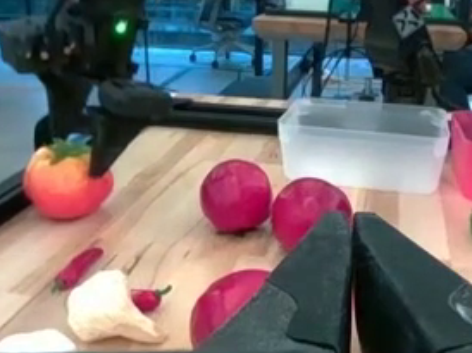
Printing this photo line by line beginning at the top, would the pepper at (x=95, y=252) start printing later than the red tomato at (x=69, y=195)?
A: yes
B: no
A
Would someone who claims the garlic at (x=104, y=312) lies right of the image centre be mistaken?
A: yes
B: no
A
